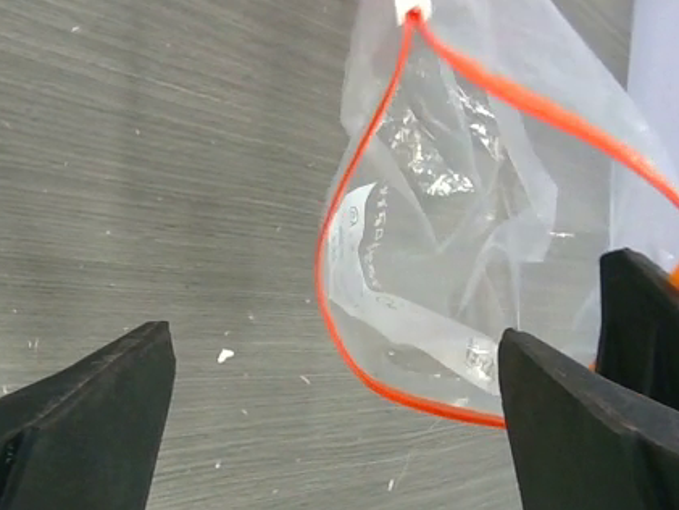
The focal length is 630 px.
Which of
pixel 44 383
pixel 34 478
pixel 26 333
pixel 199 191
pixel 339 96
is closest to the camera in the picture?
pixel 34 478

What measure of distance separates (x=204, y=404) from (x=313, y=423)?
0.086m

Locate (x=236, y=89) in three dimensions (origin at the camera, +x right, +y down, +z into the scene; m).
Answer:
(-0.058, -0.094, 0.360)

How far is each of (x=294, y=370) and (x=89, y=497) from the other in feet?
0.980

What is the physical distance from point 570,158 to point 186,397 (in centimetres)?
46.6

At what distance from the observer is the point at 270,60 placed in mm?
375

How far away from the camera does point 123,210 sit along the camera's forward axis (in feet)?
1.036

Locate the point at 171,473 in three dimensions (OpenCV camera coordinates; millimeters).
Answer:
(-91, 118, 338)

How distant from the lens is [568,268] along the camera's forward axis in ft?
2.111

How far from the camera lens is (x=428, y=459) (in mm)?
494

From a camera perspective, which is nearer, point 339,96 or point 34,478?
point 34,478

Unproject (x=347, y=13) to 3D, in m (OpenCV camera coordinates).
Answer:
(0.005, -0.158, 0.417)

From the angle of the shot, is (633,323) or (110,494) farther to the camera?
(633,323)

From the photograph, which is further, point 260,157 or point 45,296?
point 260,157

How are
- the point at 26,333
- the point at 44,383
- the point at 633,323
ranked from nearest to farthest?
the point at 44,383
the point at 633,323
the point at 26,333

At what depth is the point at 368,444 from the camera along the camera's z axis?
0.446m

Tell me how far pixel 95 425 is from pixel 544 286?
561 mm

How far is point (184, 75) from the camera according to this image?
337 millimetres

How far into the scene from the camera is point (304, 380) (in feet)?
1.318

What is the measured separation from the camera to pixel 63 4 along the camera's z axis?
0.293 m

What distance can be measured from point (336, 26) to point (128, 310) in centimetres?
22.4

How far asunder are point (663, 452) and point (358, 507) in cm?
39.8

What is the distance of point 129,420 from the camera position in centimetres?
11.8
